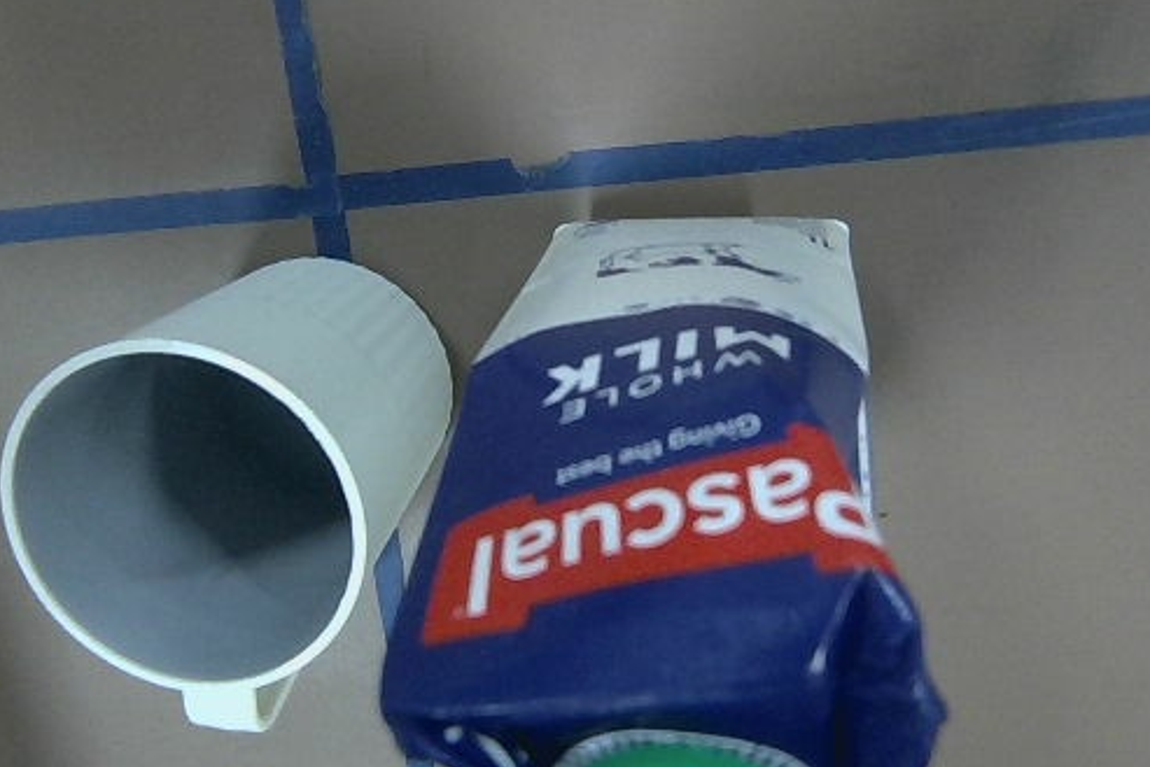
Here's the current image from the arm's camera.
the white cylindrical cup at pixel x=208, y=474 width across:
7 cm
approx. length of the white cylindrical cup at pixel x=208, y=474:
12 cm
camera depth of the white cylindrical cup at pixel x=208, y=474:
30 cm
